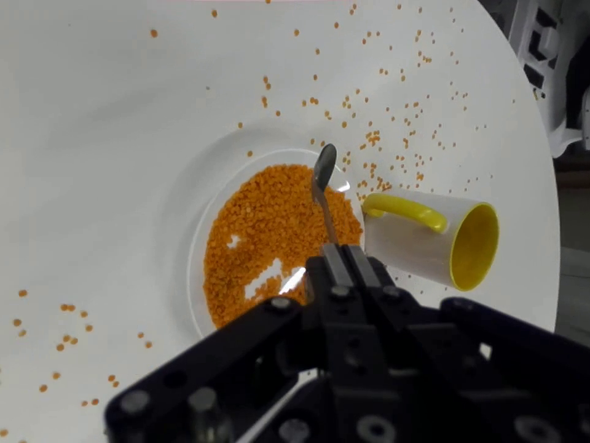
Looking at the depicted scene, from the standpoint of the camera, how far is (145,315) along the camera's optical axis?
0.951 ft

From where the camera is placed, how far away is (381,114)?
0.419m

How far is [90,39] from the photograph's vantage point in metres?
0.237

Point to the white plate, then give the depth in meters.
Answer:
(197, 271), 0.312 meters

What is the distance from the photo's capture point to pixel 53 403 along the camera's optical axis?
10.16 inches

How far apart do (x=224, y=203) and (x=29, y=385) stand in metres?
0.171

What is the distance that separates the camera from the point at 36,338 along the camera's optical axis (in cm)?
24.5

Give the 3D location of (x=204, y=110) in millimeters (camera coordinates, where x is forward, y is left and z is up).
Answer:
(293, 64, 79)

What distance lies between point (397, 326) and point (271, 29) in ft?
0.891

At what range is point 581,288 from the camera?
7.195ft

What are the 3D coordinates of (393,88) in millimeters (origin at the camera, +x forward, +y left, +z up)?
(423, -96, 131)

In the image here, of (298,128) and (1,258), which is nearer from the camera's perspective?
(1,258)

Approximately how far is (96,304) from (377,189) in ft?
0.937

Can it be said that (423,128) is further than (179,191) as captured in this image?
Yes

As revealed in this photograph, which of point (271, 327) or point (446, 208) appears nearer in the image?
point (271, 327)

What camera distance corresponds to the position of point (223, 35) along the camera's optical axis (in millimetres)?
292

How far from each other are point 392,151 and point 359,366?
0.375 metres

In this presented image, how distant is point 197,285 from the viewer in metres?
0.314

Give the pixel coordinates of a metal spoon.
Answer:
(326, 165)
